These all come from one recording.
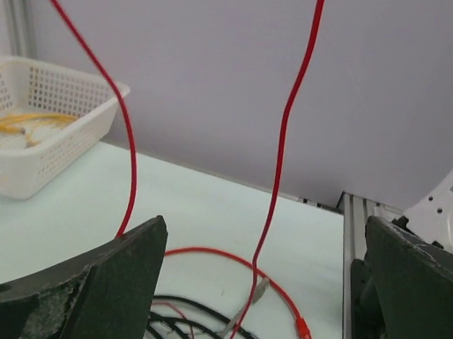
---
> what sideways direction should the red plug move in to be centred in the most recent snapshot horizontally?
left
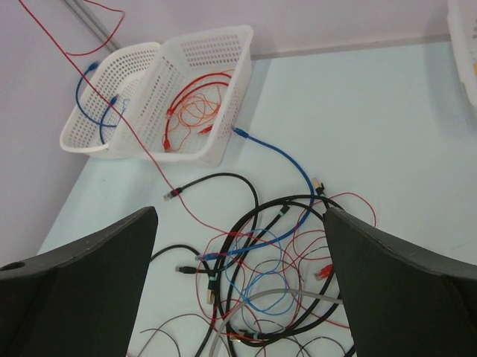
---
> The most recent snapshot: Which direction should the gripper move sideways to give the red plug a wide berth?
left
